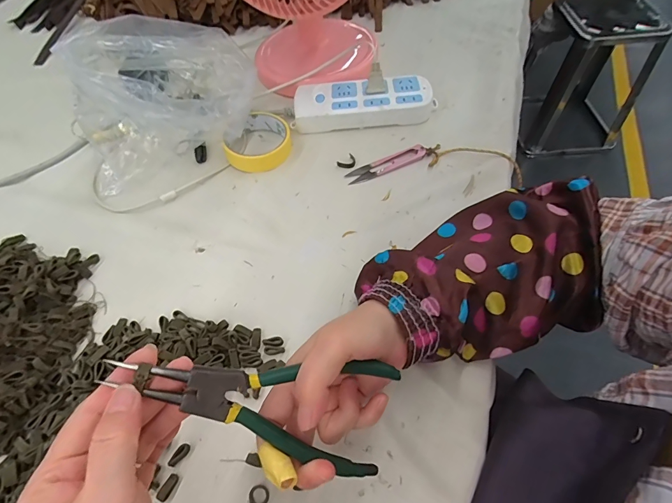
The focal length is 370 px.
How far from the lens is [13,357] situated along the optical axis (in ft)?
1.07

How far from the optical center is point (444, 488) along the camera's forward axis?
0.26 metres

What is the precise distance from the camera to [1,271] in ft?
1.22

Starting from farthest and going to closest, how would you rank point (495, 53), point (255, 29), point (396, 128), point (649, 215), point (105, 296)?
1. point (255, 29)
2. point (495, 53)
3. point (396, 128)
4. point (105, 296)
5. point (649, 215)

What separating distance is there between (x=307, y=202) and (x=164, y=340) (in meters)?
0.21

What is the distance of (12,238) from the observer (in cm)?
41.6

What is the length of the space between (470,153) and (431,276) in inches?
9.43

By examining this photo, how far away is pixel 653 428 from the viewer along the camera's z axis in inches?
8.65

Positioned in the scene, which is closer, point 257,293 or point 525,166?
point 257,293

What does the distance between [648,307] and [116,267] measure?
480mm

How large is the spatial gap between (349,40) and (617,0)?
128.8 centimetres

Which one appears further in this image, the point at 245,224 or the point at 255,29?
the point at 255,29

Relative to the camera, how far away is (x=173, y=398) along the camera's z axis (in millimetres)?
207

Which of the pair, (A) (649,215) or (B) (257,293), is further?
(B) (257,293)

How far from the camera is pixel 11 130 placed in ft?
1.72

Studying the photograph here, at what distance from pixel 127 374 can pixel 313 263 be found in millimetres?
210

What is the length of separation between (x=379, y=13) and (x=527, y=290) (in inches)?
23.18

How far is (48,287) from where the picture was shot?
1.181ft

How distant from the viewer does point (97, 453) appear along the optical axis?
168 mm

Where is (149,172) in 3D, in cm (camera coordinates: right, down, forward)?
(-24.6, -10.4, 48.3)

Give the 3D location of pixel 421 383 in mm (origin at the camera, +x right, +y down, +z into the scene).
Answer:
(72, 111, 309)

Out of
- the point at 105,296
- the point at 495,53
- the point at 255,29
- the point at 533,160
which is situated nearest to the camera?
the point at 105,296

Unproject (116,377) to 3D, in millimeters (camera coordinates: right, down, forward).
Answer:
(-121, 70, 202)
